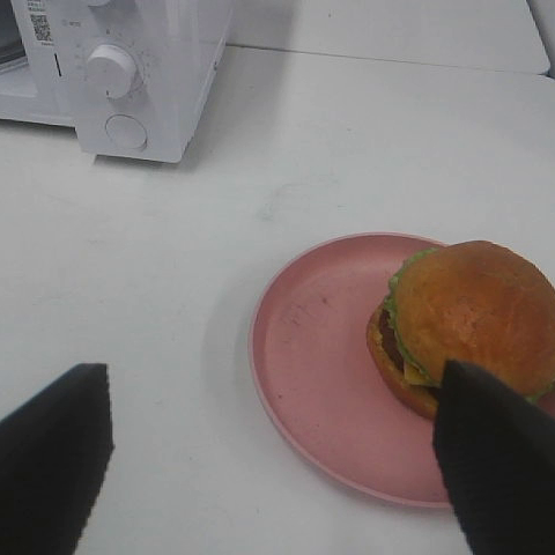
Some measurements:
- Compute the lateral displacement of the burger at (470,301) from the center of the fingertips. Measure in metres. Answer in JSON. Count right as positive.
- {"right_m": 0.12}
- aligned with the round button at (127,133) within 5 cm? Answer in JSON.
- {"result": false}
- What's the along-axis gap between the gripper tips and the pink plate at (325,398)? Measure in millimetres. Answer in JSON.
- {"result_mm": 223}
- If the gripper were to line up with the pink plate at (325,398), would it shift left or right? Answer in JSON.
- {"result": "right"}
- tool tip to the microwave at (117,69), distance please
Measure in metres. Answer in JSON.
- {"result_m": 0.38}
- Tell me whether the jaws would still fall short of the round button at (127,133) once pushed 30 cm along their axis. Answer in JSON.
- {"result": true}
